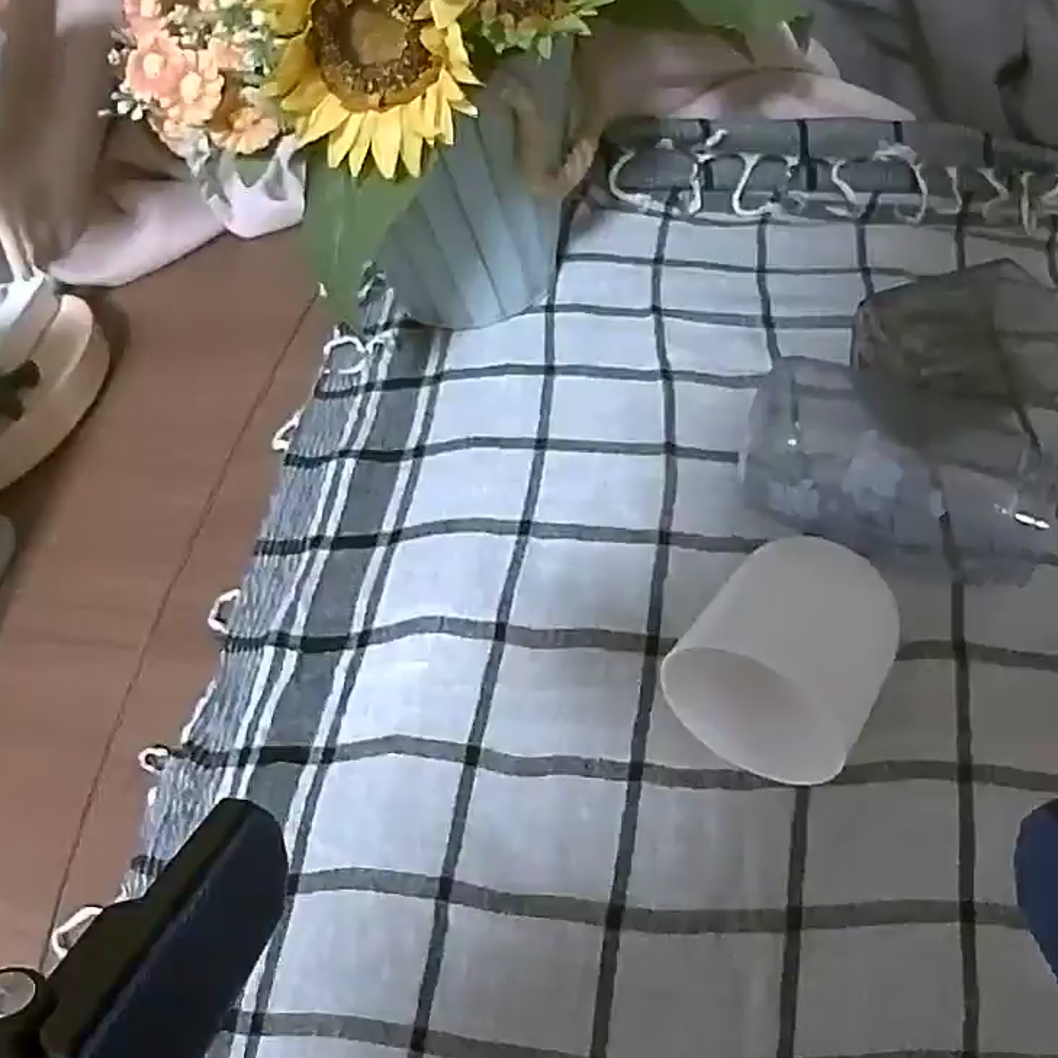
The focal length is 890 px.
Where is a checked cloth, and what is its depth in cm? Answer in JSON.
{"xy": [607, 1051], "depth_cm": 25.2}
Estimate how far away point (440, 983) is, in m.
0.268
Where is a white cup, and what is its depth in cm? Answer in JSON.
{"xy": [777, 671], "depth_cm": 26.3}
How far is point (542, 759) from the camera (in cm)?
31.9
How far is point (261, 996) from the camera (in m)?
0.262
